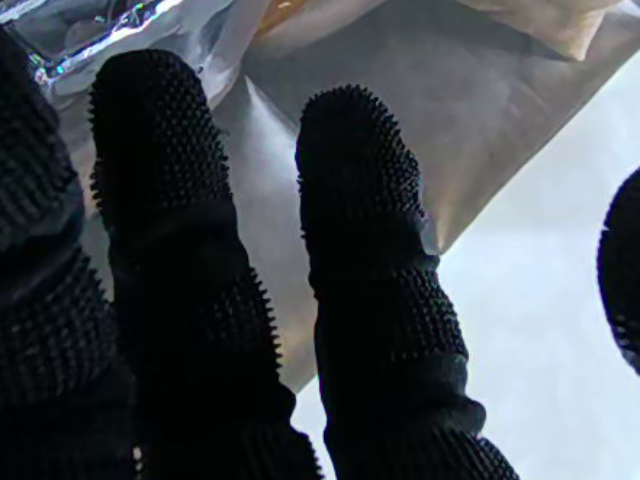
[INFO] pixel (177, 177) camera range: 11 centimeters
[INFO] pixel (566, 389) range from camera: 60 centimeters
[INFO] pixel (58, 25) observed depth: 22 centimeters
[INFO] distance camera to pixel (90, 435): 7 centimeters
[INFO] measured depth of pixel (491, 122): 67 centimeters
